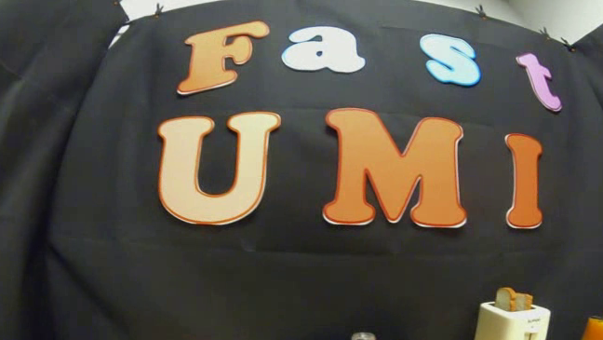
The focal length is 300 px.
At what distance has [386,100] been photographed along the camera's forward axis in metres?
0.72

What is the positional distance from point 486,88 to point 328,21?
0.55 m

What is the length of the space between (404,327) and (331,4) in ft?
3.84

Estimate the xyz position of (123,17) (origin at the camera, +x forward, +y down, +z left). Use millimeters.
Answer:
(990, -828, 757)

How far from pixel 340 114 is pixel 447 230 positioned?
39.3cm

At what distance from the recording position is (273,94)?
0.74 meters

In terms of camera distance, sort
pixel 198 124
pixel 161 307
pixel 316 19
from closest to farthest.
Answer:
pixel 161 307 → pixel 198 124 → pixel 316 19

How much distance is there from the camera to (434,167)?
644 mm

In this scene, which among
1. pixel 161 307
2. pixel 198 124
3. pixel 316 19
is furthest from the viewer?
pixel 316 19

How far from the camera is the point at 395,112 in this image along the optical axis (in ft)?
2.32

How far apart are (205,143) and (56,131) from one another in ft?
1.47

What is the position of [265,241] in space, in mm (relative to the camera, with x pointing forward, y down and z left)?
(595, 168, 74)

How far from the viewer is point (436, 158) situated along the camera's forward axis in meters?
0.65

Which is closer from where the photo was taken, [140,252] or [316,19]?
[140,252]

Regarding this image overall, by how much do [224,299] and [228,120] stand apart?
476mm

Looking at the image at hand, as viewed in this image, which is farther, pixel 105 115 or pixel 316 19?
pixel 316 19

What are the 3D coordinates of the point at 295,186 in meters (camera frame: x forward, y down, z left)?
(0.634, 0.040, 0.013)

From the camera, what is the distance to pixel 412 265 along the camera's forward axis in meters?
0.59

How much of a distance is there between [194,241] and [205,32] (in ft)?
2.60

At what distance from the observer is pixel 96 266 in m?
0.56

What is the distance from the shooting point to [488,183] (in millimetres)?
639

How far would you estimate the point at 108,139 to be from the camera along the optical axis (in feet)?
2.28

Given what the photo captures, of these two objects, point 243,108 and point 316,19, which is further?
point 316,19
